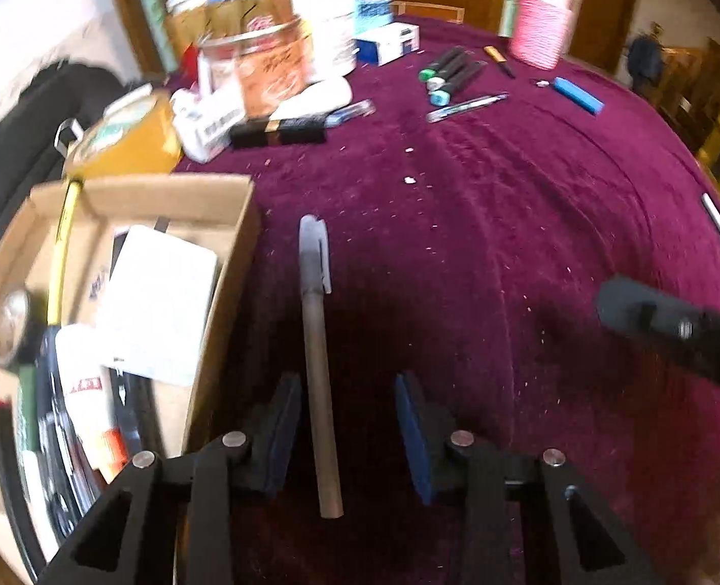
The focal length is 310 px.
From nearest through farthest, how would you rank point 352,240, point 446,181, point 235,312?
point 235,312
point 352,240
point 446,181

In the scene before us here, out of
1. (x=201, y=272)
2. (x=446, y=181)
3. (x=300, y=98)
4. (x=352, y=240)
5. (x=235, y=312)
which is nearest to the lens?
(x=201, y=272)

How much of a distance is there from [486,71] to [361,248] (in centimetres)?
32.6

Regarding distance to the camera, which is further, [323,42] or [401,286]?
[323,42]

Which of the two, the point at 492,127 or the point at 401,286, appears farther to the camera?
the point at 492,127

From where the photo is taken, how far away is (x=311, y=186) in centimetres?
18.2

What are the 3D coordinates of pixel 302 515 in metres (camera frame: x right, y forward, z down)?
(-0.022, 0.099, 0.088)

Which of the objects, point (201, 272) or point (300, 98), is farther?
point (300, 98)

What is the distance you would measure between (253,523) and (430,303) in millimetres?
126

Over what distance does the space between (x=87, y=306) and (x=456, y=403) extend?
0.200 metres

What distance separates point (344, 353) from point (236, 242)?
67 millimetres

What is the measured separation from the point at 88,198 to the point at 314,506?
0.701 ft

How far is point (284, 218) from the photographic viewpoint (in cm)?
17.0

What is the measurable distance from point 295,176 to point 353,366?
12.6 centimetres

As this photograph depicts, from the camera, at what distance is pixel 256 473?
2.59 inches

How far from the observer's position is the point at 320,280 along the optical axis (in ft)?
0.480

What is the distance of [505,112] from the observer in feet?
0.774

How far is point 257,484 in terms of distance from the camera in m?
0.063

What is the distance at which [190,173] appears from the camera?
19.7 cm

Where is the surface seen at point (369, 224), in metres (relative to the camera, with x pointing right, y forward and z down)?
(0.005, 0.167, -0.037)

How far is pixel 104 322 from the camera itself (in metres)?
0.085

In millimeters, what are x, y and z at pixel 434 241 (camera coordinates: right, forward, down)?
(40, 161, -27)

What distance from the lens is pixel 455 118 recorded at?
223 millimetres
